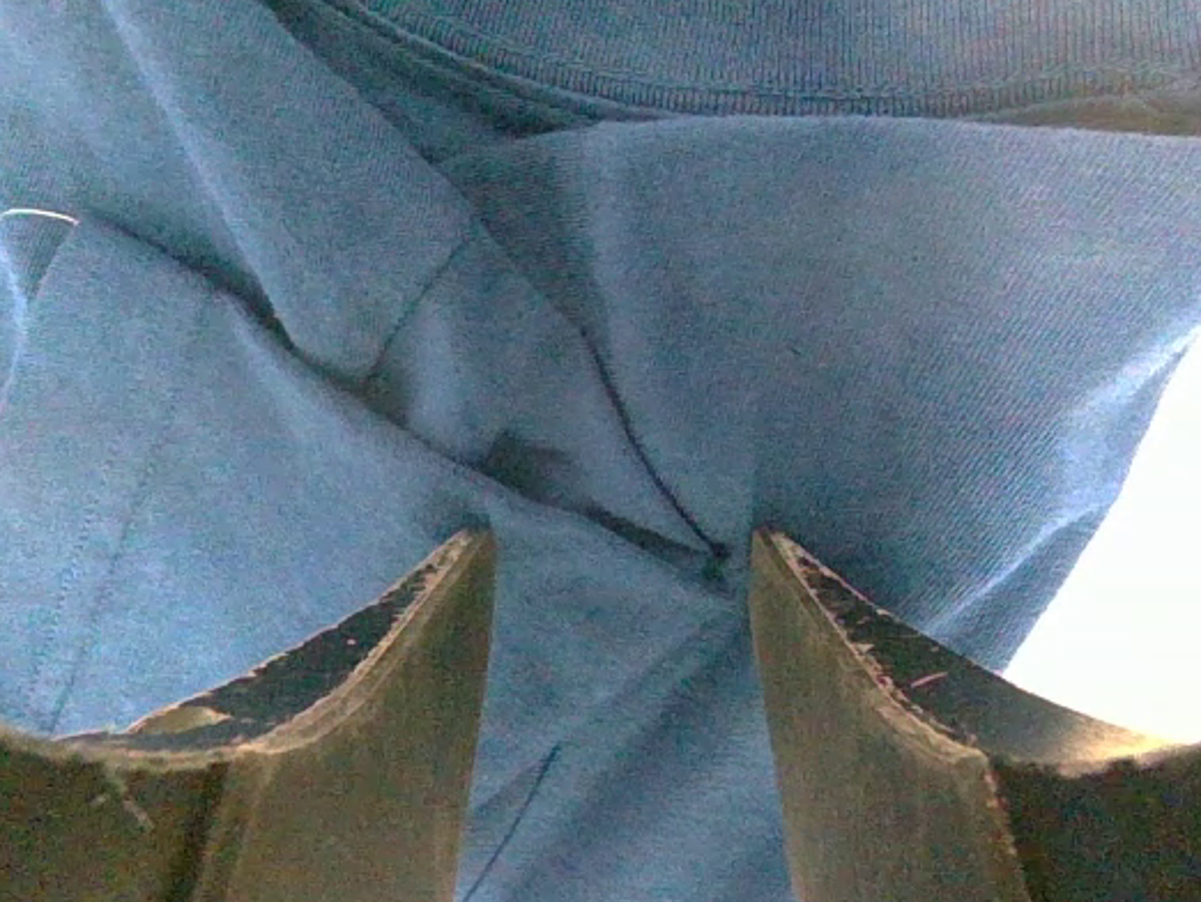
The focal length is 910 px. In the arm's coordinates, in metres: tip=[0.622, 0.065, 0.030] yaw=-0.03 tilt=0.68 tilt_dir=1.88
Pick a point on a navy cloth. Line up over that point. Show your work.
Navy cloth: pixel (613, 249)
Going straight down, the gripper lands at: (613, 537)
Error right in the picture ≈ 0.002 m
Error up in the picture ≈ 0.047 m
Picture right, in the arm's axes = (cos(yaw), sin(yaw)) = (cos(-0.03), sin(-0.03)) = (1.000, -0.030)
Picture up, in the arm's axes = (-sin(yaw), cos(yaw)) = (0.030, 1.000)
Move = error right × picture right + error up × picture up = 0.002 × (1.000, -0.030) + 0.047 × (0.030, 1.000) = (0.003, 0.047) m
New position = tip + move = (0.622, 0.065) + (0.003, 0.047) = (0.625, 0.112) m
Length of the move = √(0.003² + 0.047²) = 0.047 m
Lined up before the move (within 0.02 m)? 0.047 ≥ 0.02, so no
